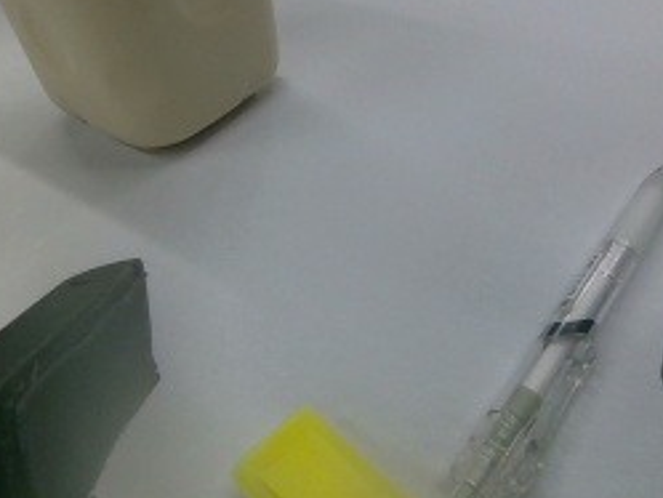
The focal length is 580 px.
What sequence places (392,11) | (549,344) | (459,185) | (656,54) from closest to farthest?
(549,344)
(459,185)
(656,54)
(392,11)

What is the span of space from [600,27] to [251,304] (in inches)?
8.70

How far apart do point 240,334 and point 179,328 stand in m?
0.019

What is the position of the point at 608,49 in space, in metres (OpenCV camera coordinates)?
(0.127, -0.091, 0.257)

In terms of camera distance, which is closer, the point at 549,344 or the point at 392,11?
the point at 549,344

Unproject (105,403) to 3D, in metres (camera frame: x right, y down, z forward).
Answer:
(-0.030, 0.021, 0.078)

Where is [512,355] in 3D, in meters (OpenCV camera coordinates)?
(0.048, 0.028, 0.152)

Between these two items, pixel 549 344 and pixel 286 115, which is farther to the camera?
pixel 286 115

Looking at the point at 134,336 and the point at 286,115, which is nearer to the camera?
the point at 134,336

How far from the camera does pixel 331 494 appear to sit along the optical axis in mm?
120

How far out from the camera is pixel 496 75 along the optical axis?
0.249 metres

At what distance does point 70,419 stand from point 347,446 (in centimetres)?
7.2

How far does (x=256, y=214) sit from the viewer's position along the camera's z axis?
200 mm

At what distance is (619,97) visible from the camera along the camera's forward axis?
230 millimetres

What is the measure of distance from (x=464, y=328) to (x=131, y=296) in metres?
0.100

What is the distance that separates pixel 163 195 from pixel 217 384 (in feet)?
0.276

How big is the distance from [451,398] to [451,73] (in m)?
0.160

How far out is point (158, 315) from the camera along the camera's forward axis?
6.83 inches

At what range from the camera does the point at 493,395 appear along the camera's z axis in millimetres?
145

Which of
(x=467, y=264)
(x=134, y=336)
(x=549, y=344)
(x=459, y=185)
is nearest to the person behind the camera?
(x=134, y=336)

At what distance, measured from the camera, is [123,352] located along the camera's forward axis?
0.084m

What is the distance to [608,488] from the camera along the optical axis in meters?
0.126

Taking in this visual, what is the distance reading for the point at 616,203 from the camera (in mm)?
188
